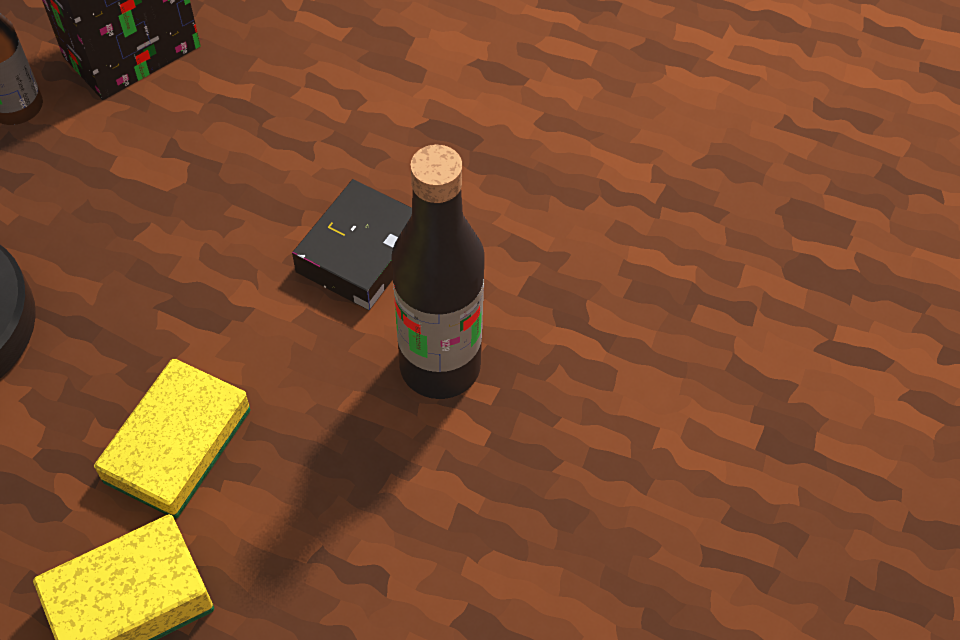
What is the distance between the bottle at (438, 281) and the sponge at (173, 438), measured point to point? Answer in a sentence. The estimated distance from the sponge at (173, 438) to the bottle at (438, 281) is 224 mm.
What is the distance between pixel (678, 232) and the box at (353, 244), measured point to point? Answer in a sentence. The estimated distance from the box at (353, 244) to pixel (678, 232) is 257 mm.
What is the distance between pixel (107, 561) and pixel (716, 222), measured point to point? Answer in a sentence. The estimated distance from pixel (716, 222) to pixel (107, 561) is 523 mm.
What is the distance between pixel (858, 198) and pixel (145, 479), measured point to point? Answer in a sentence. The estimated distance from pixel (145, 479) to pixel (858, 198) is 593 mm.
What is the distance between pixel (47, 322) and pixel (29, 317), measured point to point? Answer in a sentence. The estimated distance from pixel (29, 317) to pixel (47, 322) is 19 mm.
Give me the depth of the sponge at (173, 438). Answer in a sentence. The depth of the sponge at (173, 438) is 866 mm.
